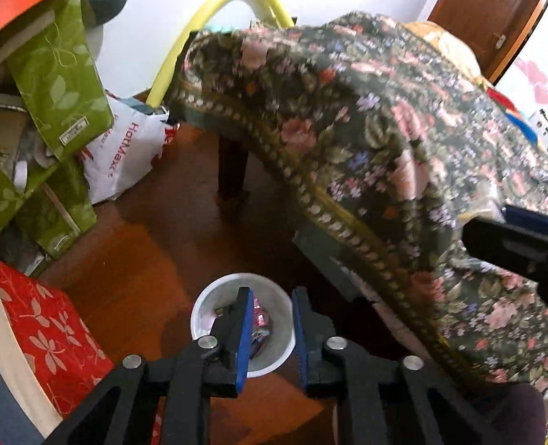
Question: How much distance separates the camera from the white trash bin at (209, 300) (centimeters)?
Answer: 42 cm.

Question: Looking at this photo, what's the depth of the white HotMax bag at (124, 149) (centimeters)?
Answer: 57 cm.

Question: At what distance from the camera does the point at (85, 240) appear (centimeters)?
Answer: 56 cm.

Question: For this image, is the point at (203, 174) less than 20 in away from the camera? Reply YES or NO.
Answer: NO.

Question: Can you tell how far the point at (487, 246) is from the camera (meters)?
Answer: 0.08 m.

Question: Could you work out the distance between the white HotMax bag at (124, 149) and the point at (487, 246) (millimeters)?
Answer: 725 mm.

